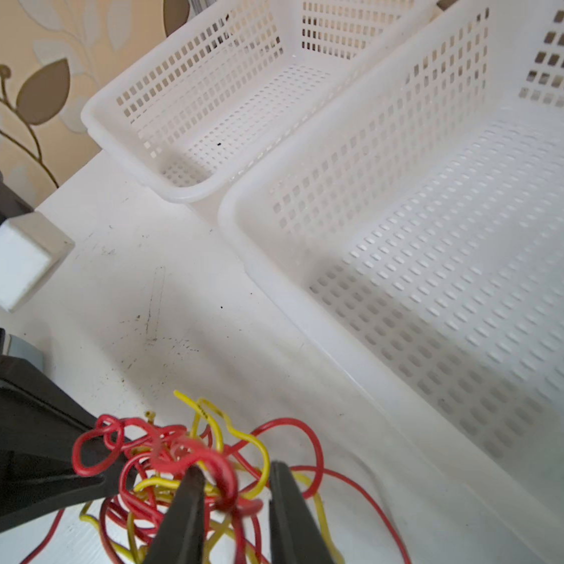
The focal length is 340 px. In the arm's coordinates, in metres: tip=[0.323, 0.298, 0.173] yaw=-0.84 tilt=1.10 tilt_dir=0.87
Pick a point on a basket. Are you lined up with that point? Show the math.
Basket: pixel (469, 226)
Where the gripper would land if lowered vertically: (232, 483)
Error right in the picture ≈ 0.169 m
Error up in the picture ≈ 0.193 m
Picture right, in the arm's axes = (cos(yaw), sin(yaw)) = (cos(-0.84), sin(-0.84)) = (0.667, -0.745)
Picture up, in the arm's axes = (-sin(yaw), cos(yaw)) = (0.745, 0.667)
Move = error right × picture right + error up × picture up = 0.169 × (0.667, -0.745) + 0.193 × (0.745, 0.667) = (0.257, 0.003) m
Target = tip + move = (0.323, 0.298) + (0.257, 0.003) = (0.580, 0.301) m
Distance to move = √(0.257² + 0.003²) = 0.257 m
Lined up (within 0.02 m)? 0.257 ≥ 0.02, so no
